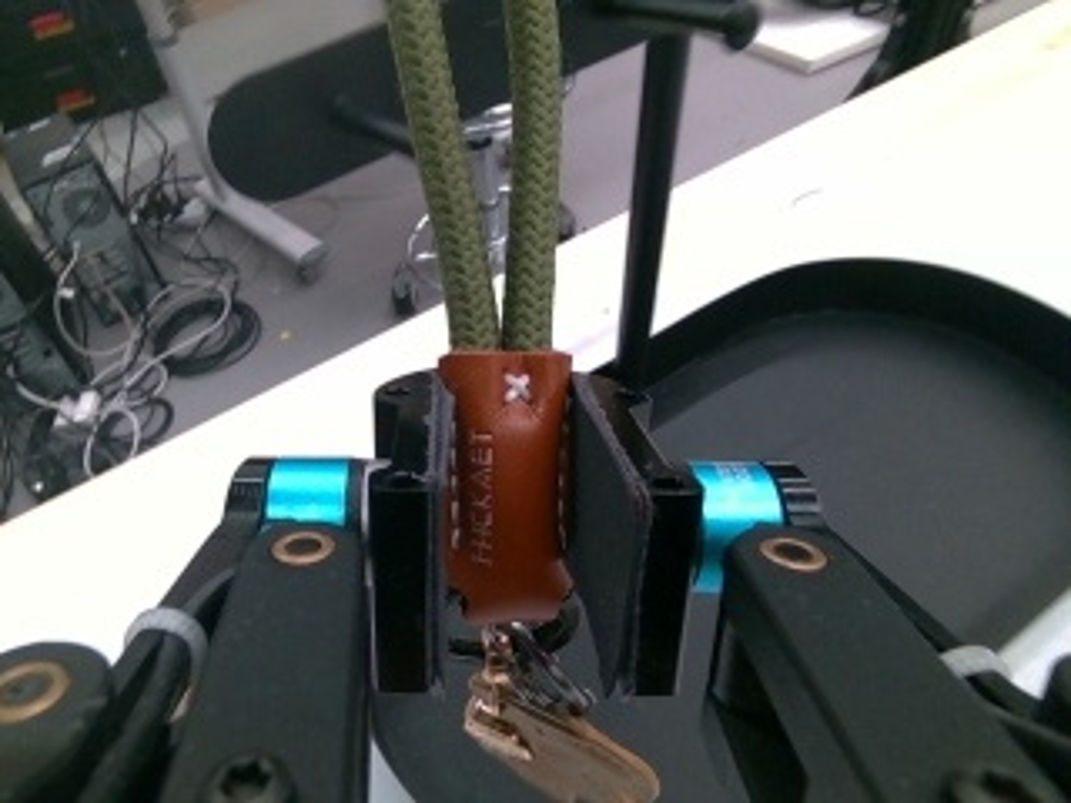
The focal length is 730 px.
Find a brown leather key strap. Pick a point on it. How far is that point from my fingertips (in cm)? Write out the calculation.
Where the fingertips would meet: at (497, 449), depth ≈ 11.4 cm
Brown leather key strap: at (510, 580), depth ≈ 9.1 cm
Forward = object depth - fingertip depth = 9.1 - 11.4 = -2.3 cm
Right of the fingertips ≈ 0.0 cm
Down from the fingertips ≈ 1.5 cm
Total distance = √(forward² + right² + down²) = √((-2.3)² + 0.0² + 1.5²) = 2.7 cm
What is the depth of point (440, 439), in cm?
8.1
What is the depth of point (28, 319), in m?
1.33
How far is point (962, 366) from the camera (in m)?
0.30
